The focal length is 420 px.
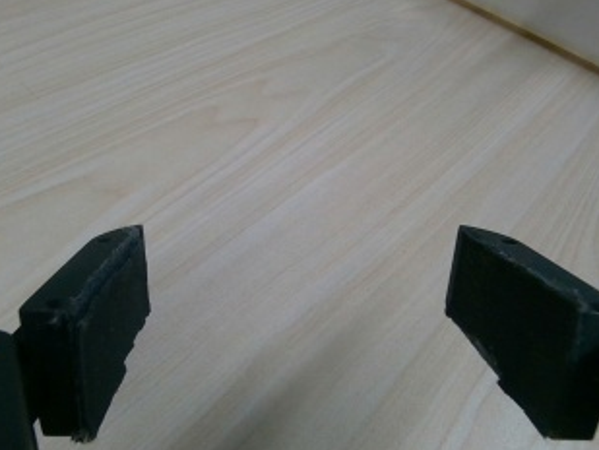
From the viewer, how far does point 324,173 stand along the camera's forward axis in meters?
0.21

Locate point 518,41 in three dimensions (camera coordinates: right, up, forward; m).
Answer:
(0.159, 0.134, 0.321)

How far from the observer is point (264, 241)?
180mm

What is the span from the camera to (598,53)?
298 mm

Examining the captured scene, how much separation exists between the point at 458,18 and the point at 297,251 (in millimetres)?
255

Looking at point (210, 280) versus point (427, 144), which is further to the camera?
point (427, 144)

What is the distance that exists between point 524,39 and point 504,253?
0.987ft

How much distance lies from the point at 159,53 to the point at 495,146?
20.1 cm

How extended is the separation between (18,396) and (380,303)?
0.456ft

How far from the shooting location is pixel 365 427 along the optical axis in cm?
14.3

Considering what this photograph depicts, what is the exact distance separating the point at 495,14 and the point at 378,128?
0.17 metres

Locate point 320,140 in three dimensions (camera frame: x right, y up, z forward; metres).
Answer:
(0.011, 0.044, 0.223)

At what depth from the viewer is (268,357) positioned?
15.0 centimetres

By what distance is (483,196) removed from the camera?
21.8cm

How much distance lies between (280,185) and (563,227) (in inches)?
5.46

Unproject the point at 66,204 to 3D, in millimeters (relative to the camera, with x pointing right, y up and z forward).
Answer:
(-101, 9, 173)

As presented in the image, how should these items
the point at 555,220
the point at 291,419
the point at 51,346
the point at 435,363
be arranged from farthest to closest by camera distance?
the point at 555,220 → the point at 435,363 → the point at 291,419 → the point at 51,346

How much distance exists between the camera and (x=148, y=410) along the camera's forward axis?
13.3 cm

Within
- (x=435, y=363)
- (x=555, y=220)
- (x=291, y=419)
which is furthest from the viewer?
(x=555, y=220)

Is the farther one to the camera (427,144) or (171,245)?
(427,144)

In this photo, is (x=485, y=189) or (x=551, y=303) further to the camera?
(x=485, y=189)

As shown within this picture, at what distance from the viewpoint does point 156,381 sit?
0.454ft

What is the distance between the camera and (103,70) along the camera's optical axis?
0.749 ft
